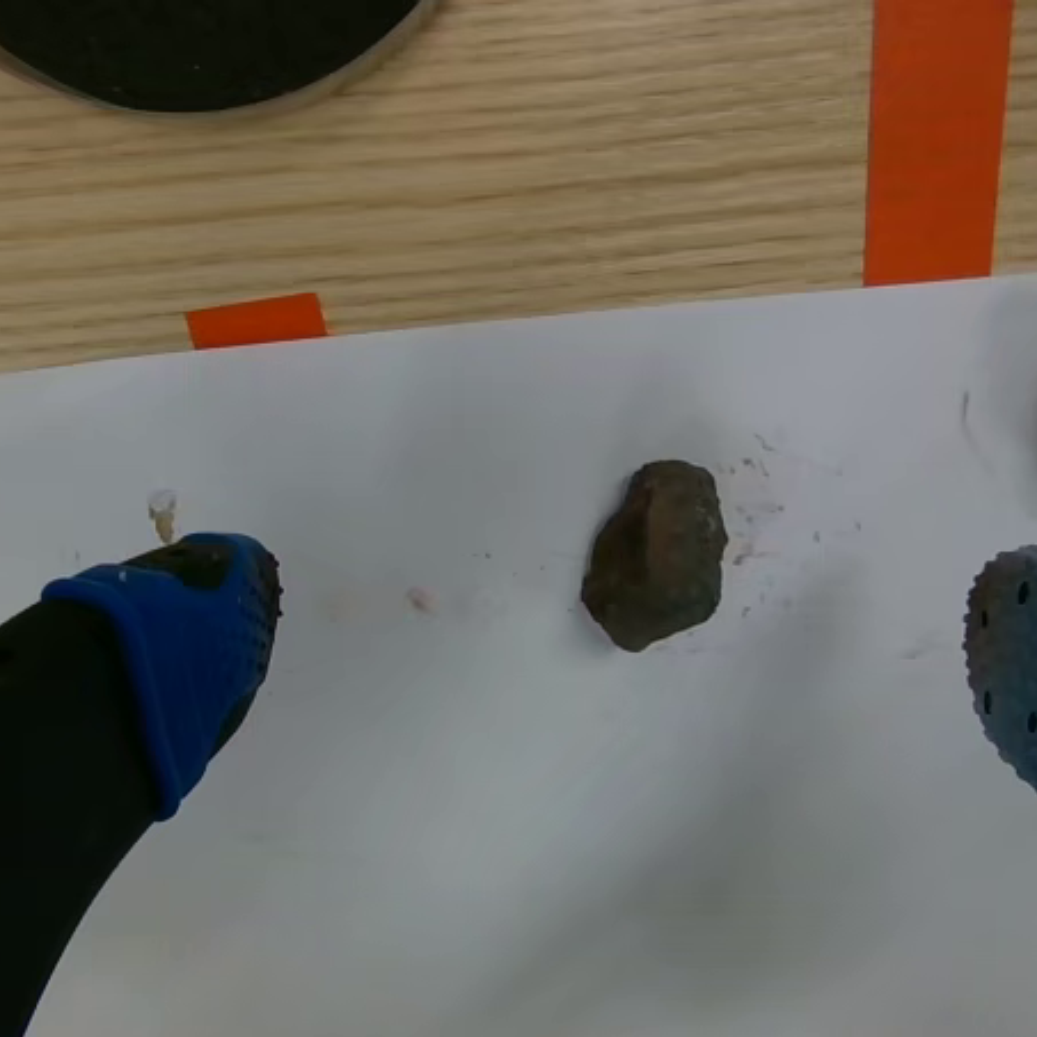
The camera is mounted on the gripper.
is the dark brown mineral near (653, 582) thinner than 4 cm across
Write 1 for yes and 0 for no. 1
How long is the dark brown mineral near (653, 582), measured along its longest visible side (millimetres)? Looks like 31 mm.
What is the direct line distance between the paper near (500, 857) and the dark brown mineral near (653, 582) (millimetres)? Roughly 68 mm in a straight line.
